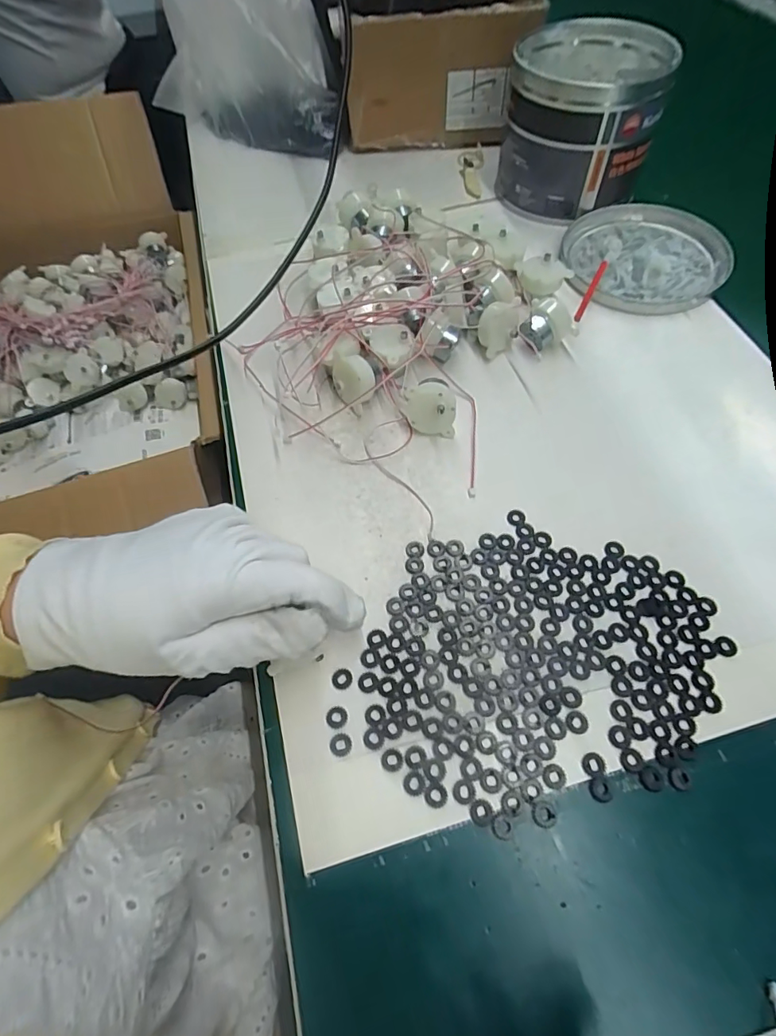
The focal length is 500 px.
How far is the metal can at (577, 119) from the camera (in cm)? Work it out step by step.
Edge pixels: (572, 18), (572, 221)
Real span ≈ 17.9 cm
Apparent span = 221 − 18 = 203 px
Distance from the camera = focal length × real span ÷ apparent span = 500 × 17.9 ÷ 203 = 44.1 cm
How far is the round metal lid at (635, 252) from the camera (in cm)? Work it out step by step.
Edge pixels: (560, 242), (729, 276)
Real span ≈ 14.4 cm
Apparent span = √((729 − 560)² + (276 − 242)²) = 172 px
Distance from the camera = focal length × real span ÷ apparent span = 500 × 14.4 ÷ 172 = 41.9 cm
